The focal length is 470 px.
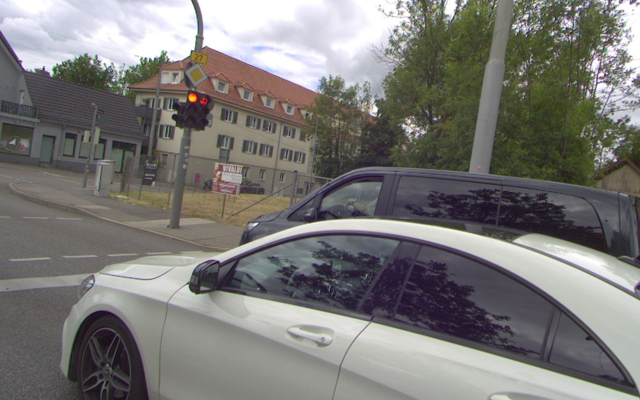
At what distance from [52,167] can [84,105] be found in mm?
6287

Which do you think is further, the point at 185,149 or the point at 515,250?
the point at 185,149

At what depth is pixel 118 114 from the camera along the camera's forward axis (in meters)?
45.8

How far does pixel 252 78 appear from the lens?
60367 mm

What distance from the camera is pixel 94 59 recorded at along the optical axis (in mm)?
51660

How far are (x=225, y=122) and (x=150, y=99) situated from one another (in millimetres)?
8264

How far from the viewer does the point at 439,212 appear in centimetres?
215

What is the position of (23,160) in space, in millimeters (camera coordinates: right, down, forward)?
(-22462, -2960, 38382)

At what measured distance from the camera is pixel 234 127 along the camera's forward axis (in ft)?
179

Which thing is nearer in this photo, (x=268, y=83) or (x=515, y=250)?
(x=515, y=250)

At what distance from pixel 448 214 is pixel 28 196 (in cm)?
1559

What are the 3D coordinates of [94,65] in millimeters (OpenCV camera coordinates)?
(-23221, -13443, 51395)

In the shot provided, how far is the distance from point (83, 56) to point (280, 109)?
72.1 feet

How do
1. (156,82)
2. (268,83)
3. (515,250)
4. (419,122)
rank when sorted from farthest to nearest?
(268,83), (156,82), (419,122), (515,250)

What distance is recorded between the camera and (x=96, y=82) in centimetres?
5122

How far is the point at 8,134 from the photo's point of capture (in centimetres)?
4111

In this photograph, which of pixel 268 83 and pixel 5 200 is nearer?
pixel 5 200

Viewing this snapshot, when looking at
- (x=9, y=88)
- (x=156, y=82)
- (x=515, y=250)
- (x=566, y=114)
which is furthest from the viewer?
(x=156, y=82)

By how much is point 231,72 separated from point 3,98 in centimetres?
2315

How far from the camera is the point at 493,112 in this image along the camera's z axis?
360 inches

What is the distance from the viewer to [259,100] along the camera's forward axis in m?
58.7

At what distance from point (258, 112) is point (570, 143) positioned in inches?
1869

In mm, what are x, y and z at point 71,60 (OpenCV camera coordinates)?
(-26371, -14343, 53061)
